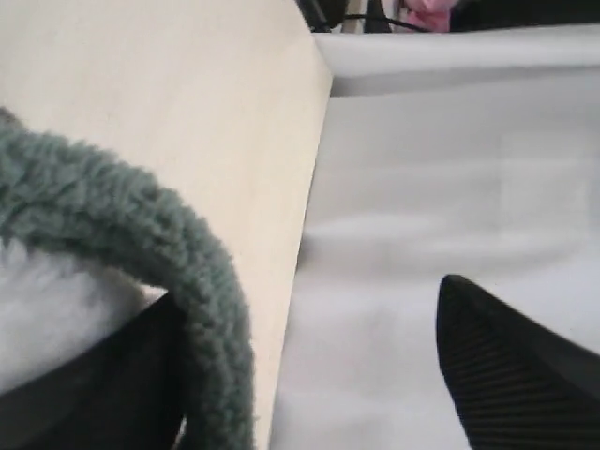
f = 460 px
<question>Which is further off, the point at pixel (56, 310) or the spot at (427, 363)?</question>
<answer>spot at (427, 363)</answer>
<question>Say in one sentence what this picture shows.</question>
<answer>A close, blurry view of a fuzzy grey-green item with something white beside it, on a pale wooden surface next to a white sheet, with dark gripper fingers at the bottom.</answer>
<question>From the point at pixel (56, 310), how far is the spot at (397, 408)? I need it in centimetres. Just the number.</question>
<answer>42.2</answer>
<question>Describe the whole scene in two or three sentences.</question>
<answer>A soft, fuzzy grey-green strip curves down the left side, with something white and soft tucked inside its curve. Behind it is a pale, wood-like surface, and a white, slightly creased sheet covers most of the right side. Dark gripper fingers reach in from the bottom, and some dark and pink things are partly visible along the top edge.</answer>
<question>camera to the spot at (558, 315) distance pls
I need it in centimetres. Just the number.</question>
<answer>42.1</answer>
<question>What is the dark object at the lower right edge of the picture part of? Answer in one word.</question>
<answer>Gripper</answer>
